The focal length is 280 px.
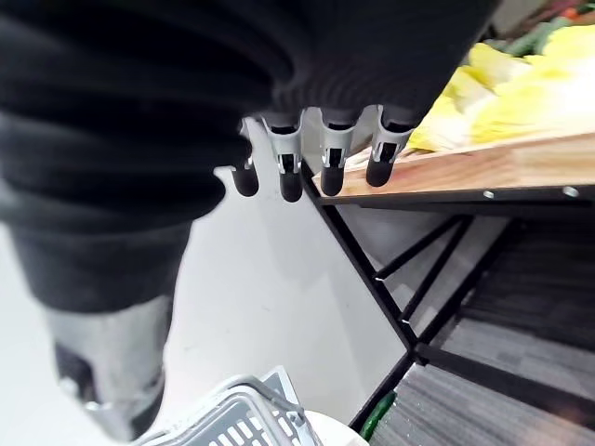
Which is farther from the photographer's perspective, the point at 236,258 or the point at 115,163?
the point at 236,258

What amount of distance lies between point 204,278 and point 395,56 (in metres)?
0.711

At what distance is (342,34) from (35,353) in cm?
81.1

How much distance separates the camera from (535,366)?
0.754 m

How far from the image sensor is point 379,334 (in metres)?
0.929

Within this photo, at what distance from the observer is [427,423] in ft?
2.629

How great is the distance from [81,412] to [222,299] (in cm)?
37.9

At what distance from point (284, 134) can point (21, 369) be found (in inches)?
30.60

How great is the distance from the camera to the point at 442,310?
41.64 inches

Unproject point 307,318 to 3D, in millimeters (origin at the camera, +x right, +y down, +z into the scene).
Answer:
(51, 251, 828)

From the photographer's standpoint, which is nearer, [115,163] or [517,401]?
[115,163]

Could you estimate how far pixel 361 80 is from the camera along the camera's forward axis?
0.070 m

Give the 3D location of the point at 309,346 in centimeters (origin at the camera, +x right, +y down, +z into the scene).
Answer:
(5.7, 33.3, 82.8)

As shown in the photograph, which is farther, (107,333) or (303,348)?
(303,348)

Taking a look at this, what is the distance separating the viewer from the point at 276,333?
31.03 inches

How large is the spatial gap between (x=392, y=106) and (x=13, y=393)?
855 mm

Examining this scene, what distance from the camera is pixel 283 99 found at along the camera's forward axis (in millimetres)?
71

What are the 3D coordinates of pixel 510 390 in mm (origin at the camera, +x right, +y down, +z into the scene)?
(593, 424, 744)

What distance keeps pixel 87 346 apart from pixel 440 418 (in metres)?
0.996

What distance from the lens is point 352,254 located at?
864 mm

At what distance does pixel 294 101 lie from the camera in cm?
7.3
